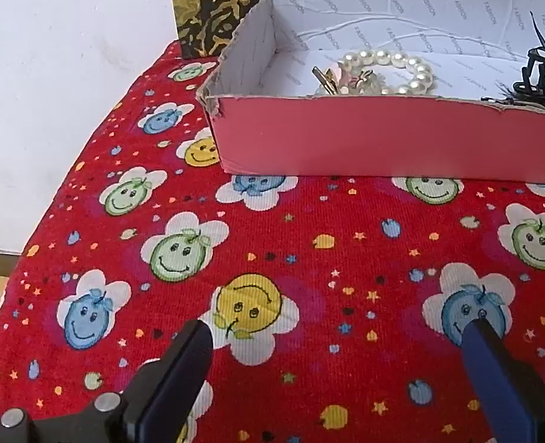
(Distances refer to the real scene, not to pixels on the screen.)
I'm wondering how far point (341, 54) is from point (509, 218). Around 19.4 cm
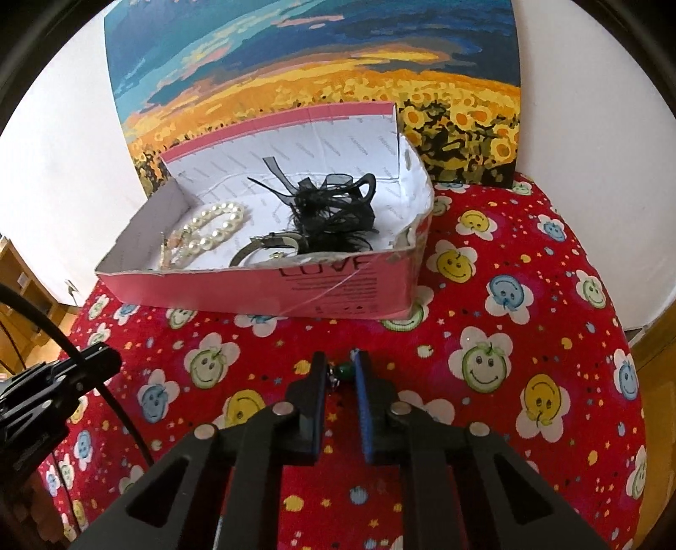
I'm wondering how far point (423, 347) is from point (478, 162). Around 20.7 cm
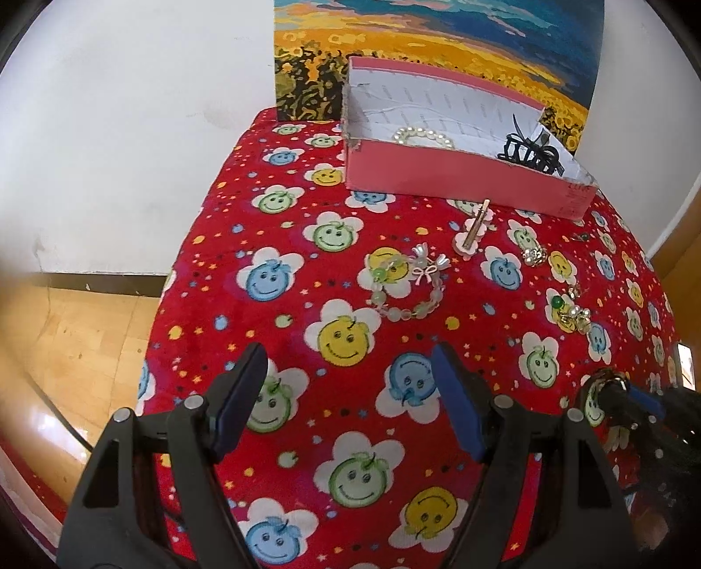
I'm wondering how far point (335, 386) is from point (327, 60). Around 33.8 cm
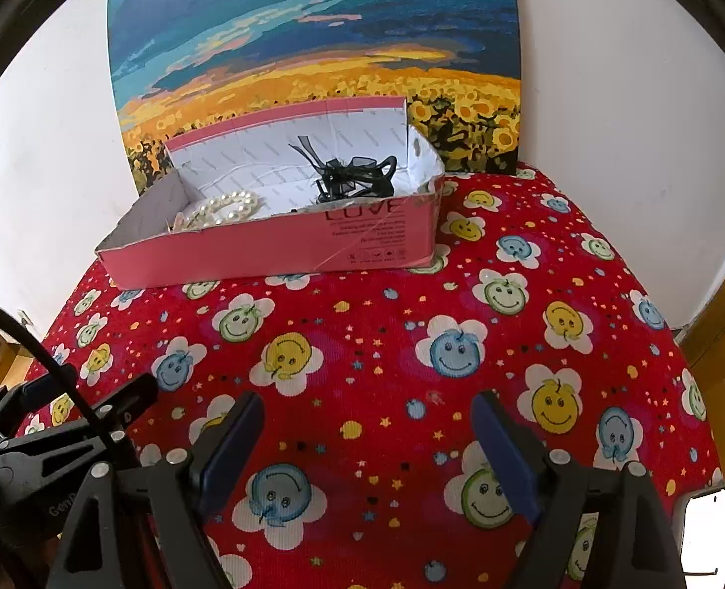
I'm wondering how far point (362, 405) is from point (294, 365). Around 4.2 cm
